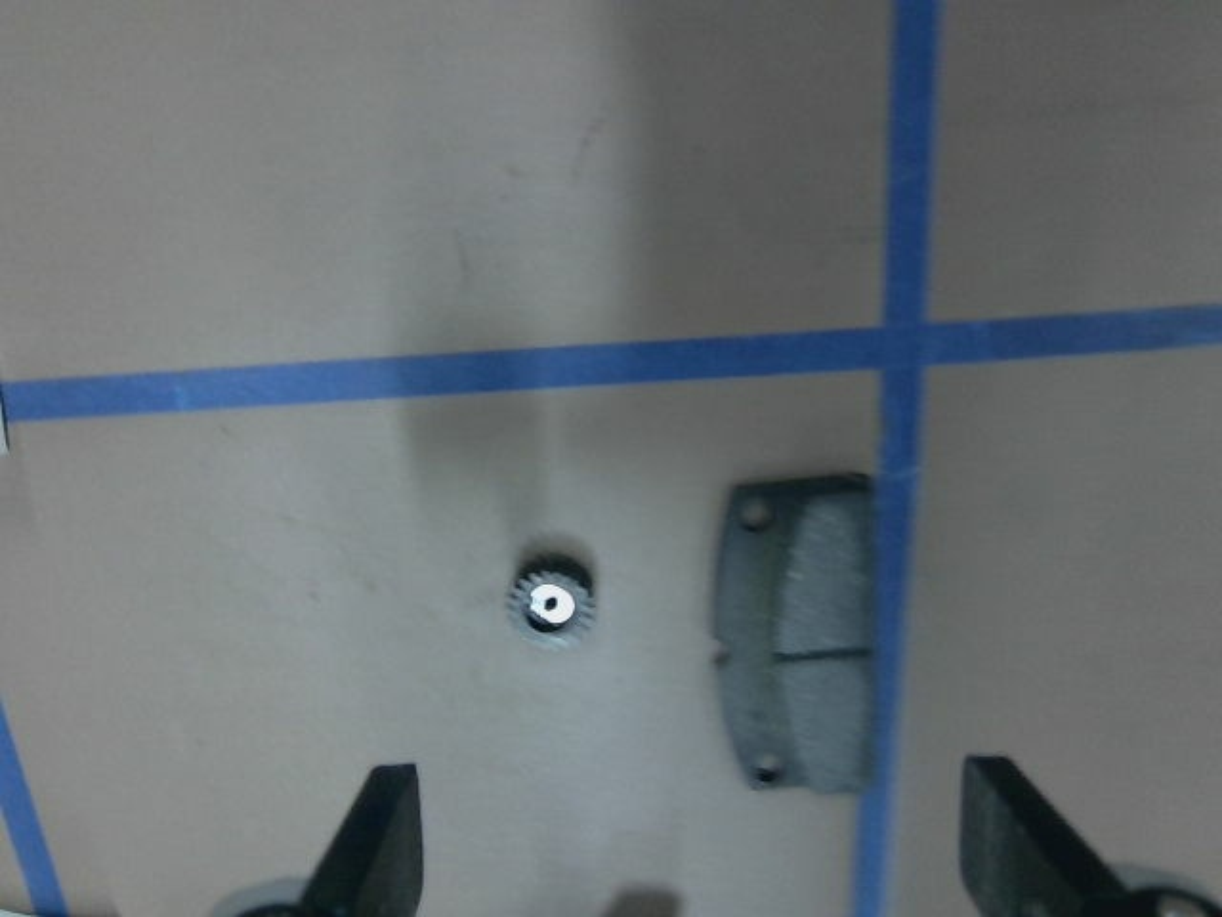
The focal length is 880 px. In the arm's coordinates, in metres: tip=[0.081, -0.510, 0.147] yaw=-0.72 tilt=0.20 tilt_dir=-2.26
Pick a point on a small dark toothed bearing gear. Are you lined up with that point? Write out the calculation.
Small dark toothed bearing gear: at (554, 591)
Going straight down, the gripper lands at: (659, 580)
Gap right in the picture ≈ -0.029 m
Gap up in the picture ≈ -0.002 m
Picture right, in the arm's axes = (cos(yaw), sin(yaw)) = (cos(-0.72), sin(-0.72)) = (0.752, -0.659)
Picture up, in the arm's axes = (-sin(yaw), cos(yaw)) = (0.659, 0.752)
Move = gap right × picture right + gap up × picture up = -0.029 × (0.752, -0.659) + (-0.002) × (0.659, 0.752) = (-0.023, 0.018) m
Target = tip + move = (0.081, -0.510) + (-0.023, 0.018) = (0.058, -0.492) m
Length of the move = √((-0.023)² + 0.018²) = 0.029 m
Lined up (within 0.02 m)? 0.029 ≥ 0.02, so no
